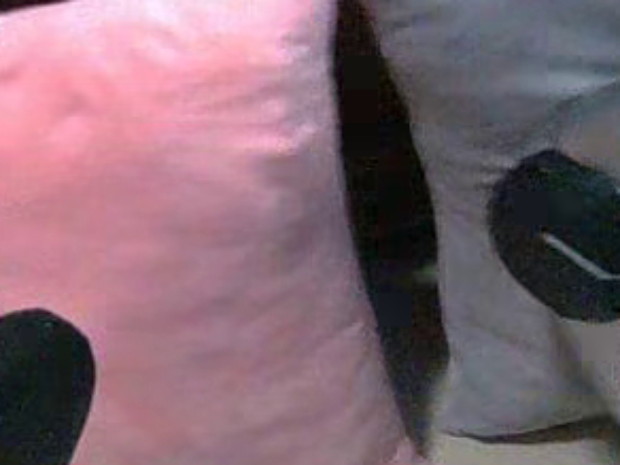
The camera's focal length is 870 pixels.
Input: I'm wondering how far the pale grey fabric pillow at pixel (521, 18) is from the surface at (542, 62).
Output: 2.5 centimetres
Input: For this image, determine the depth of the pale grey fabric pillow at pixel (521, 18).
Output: 41.6 centimetres
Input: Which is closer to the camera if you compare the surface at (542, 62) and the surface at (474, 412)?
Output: The surface at (542, 62)
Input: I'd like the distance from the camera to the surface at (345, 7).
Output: 46.3 centimetres
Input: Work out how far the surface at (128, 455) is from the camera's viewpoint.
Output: 54.5 centimetres
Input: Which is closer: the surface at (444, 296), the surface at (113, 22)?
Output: The surface at (113, 22)
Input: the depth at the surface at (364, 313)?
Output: 54.7 centimetres
